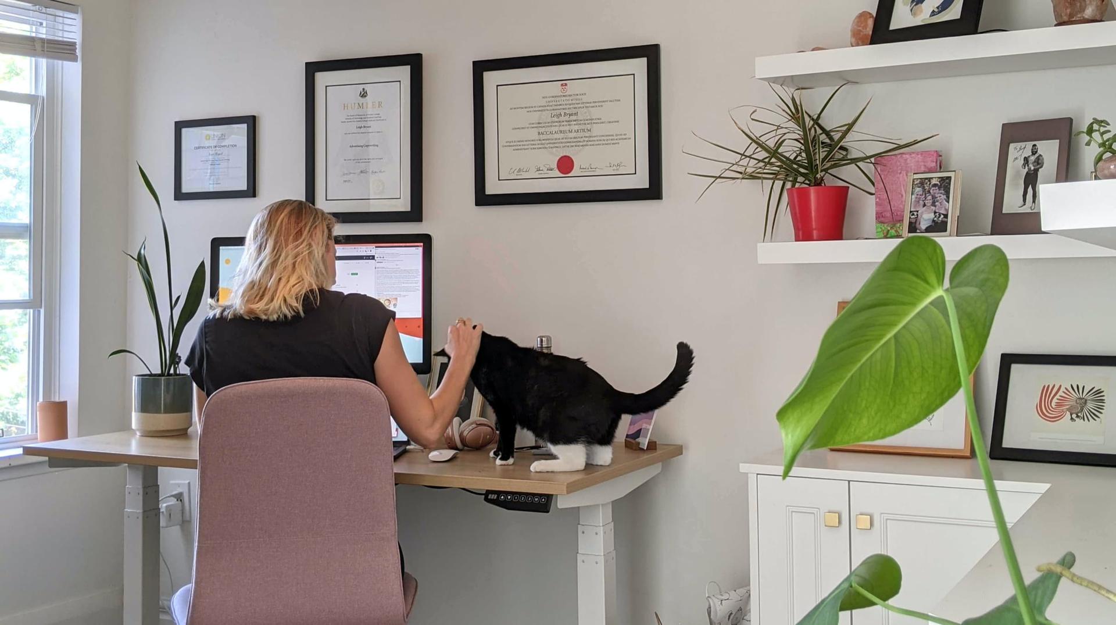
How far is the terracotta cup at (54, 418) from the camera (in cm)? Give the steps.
Opposite edges: (51, 400), (51, 441)
Real size ~ 12.8 cm
Apparent size = 441 - 400 = 41 px
Focal length ~ 930 px
Depth = focal length * real size / apparent size = 930 * 12.8 / 41 = 290.3 cm
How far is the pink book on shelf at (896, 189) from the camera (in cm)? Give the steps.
Opposite edges: (899, 152), (899, 237)
Real size ~ 20.0 cm
Apparent size = 237 - 152 = 85 px
Depth = focal length * real size / apparent size = 930 * 20.0 / 85 = 218.8 cm
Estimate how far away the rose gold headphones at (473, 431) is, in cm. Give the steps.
Opposite edges: (445, 433), (496, 434)
Real size ~ 13.3 cm
Apparent size = sqrt((496 - 445)**2 + (434 - 433)**2) = 51 px
Depth = focal length * real size / apparent size = 930 * 13.3 / 51 = 242.5 cm
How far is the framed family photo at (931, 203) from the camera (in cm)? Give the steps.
Opposite edges: (934, 172), (934, 236)
Real size ~ 14.6 cm
Apparent size = 236 - 172 = 64 px
Depth = focal length * real size / apparent size = 930 * 14.6 / 64 = 212.2 cm
